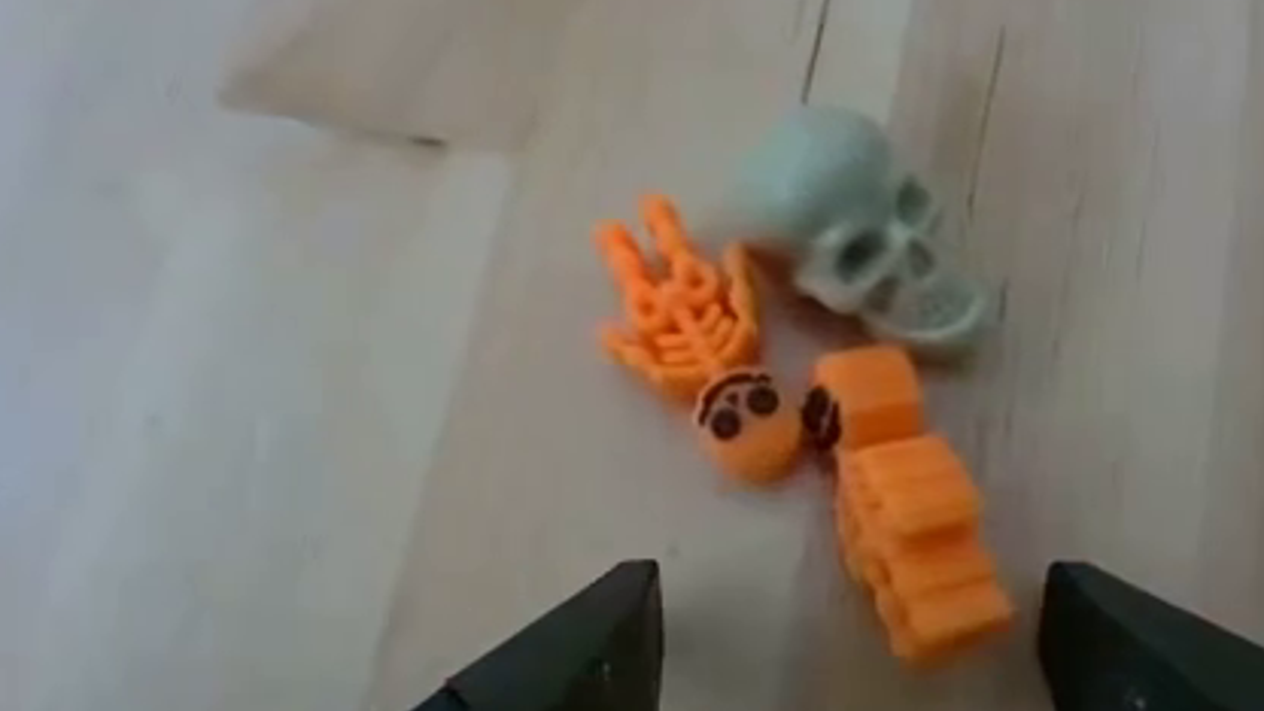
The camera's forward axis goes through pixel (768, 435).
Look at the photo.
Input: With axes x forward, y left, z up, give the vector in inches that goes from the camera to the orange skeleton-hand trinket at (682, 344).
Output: (4.3, 0.4, 0.4)
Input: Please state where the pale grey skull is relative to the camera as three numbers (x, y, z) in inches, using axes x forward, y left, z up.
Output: (4.1, -0.3, 1.0)
